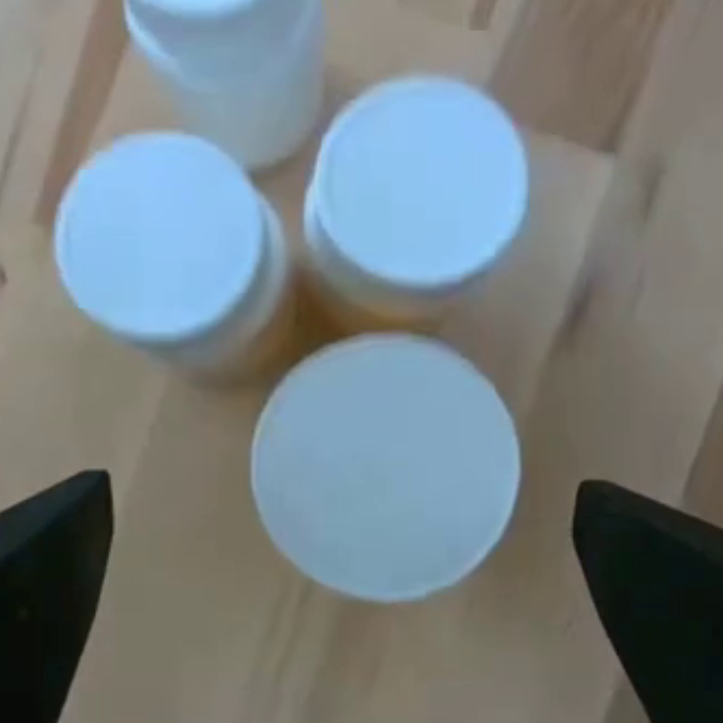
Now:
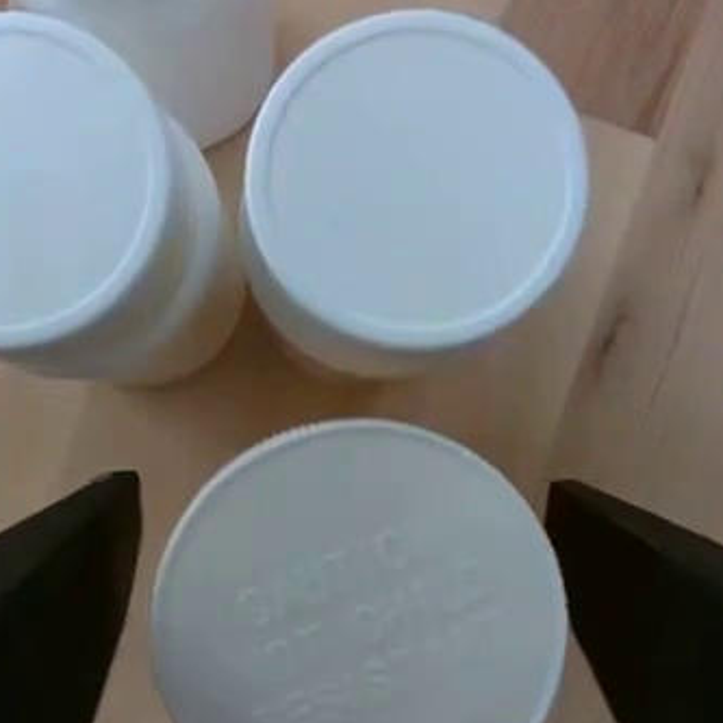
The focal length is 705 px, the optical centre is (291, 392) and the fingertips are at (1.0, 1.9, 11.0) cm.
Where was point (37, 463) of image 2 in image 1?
[132, 418]
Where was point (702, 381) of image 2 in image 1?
[651, 348]
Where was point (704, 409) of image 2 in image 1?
[653, 370]
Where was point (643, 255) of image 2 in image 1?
[605, 249]
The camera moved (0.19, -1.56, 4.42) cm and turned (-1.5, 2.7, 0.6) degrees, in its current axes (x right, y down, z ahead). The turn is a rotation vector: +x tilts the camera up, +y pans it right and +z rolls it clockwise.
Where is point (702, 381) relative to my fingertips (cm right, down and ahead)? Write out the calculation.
Match in image 1: (651, 348)
Lens distortion: small
Corrected for the turn = (651, 348) rotated by (1.5, -2.7, -0.6) degrees = (610, 327)
Parallax in x = 610 − 702 = -92 px
Pixels from centre = 610 − 291 = 319 px
Depth = (focal length × move right − pixels from centre × move ahead) / parallax = (705 × 0.19 − 319 × 4.42) / (-92) = (133.95 − 1409.98) / (-92) = -1276.03 / (-92) = 13.9 cm
Right of the camera = (x − centre x) × depth / focal length = (702 − 291) × 13.9 / 705 = 8.1 cm
Down from the camera = (y − centre y) × depth / focal length = (381 − 392) × 13.9 / 705 = -0.2 cm
From the fingertips = (right, down, depth) − fingertips = (8.1, -0.2, 13.9) − (1.0, 1.9, 11.0) = (7.1, -2.1, 2.9) cm
Is that point where the fingertips would close? no
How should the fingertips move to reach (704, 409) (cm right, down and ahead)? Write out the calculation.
Match in image 1: (653, 370)
Lens distortion: small
Corrected for the turn = (653, 370) rotated by (1.5, -2.7, -0.6) degrees = (612, 349)
Parallax in x = 612 − 704 = -92 px
Pixels from centre = 612 − 291 = 321 px
Depth = (focal length × move right − pixels from centre × move ahead) / parallax = (705 × 0.19 − 321 × 4.42) / (-92) = (133.95 − 1418.82) / (-92) = -1284.87 / (-92) = 14.0 cm
Right of the camera = (x − centre x) × depth / focal length = (704 − 291) × 14.0 / 705 = 8.2 cm
Down from the camera = (y − centre y) × depth / focal length = (409 − 392) × 14.0 / 705 = 0.3 cm
From the fingertips = (right, down, depth) − fingertips = (8.2, 0.3, 14.0) − (1.0, 1.9, 11.0) = (7.2, -1.6, 3.0) cm
Is that point where the fingertips would close? no
